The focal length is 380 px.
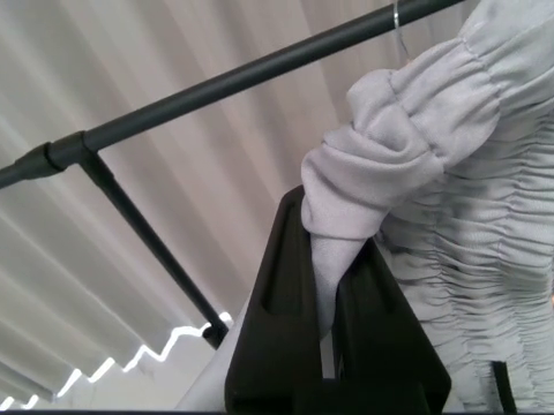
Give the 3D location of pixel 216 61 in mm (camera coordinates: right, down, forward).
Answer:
(-154, -375, 964)

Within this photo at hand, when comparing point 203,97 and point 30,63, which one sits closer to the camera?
point 203,97

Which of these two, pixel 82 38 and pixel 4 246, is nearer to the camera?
pixel 82 38

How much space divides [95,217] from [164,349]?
0.740 metres

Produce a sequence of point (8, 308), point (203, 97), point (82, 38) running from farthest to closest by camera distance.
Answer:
1. point (8, 308)
2. point (82, 38)
3. point (203, 97)

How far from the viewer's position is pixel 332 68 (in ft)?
3.359

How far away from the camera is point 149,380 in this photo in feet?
5.126

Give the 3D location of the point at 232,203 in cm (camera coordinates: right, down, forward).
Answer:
(-14.7, -1.3, 127.2)

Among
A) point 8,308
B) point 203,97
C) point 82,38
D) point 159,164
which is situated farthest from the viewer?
point 8,308

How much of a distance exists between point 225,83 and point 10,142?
0.930m

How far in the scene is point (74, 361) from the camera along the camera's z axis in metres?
1.617

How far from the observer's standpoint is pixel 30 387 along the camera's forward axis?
1.615 m

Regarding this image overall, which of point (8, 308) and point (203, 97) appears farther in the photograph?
point (8, 308)

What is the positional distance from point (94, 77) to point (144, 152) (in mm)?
240

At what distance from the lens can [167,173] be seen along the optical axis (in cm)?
115.9

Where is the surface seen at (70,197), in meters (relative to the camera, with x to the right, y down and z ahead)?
(-0.642, -0.030, 1.174)

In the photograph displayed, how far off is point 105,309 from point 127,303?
0.087 metres

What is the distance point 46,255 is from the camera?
1.281 metres

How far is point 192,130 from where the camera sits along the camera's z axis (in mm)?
1080

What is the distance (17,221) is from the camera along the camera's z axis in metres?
1.182

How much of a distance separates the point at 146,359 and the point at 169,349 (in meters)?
0.114

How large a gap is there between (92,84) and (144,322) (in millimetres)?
1006

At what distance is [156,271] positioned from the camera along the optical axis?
1.412 metres
